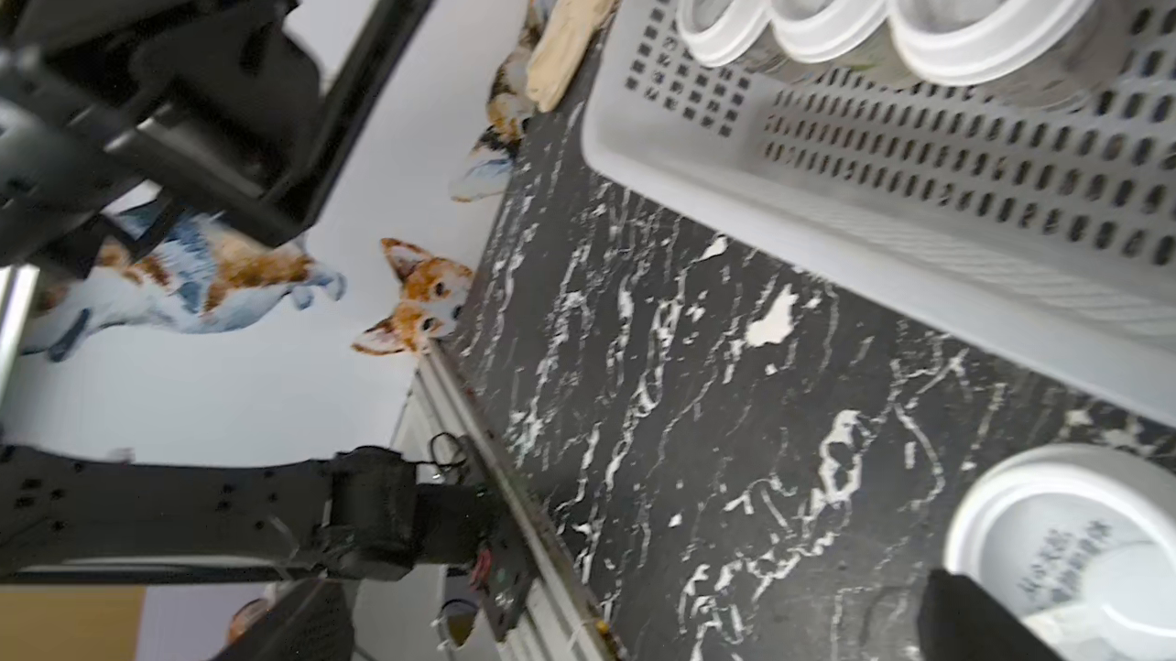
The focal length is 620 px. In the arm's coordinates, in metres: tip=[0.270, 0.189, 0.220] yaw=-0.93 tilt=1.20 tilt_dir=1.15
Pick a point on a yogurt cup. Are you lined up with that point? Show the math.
Yogurt cup: pixel (1007, 17)
Going straight down, the gripper lands at: (1107, 612)
Error right in the picture ≈ 0.047 m (as if seen from straight overhead; perspective puts the point's pixel left of the landing spot)
Error up in the picture ≈ 0.162 m
Picture right, in the arm's axes = (cos(yaw), sin(yaw)) = (cos(-0.93), sin(-0.93)) = (0.598, -0.802)
Picture up, in the arm's axes = (-sin(yaw), cos(yaw)) = (0.802, 0.598)
Move = error right * picture right + error up * picture up = 0.047 * (0.598, -0.802) + 0.162 * (0.802, 0.598) = (0.158, 0.059) m
New position = tip + move = (0.270, 0.189) + (0.158, 0.059) = (0.428, 0.248) m
Length of the move = sqrt(0.158^2 + 0.059^2) = 0.169 m
Lined up (within 0.02 m)? 0.169 >= 0.02, so no
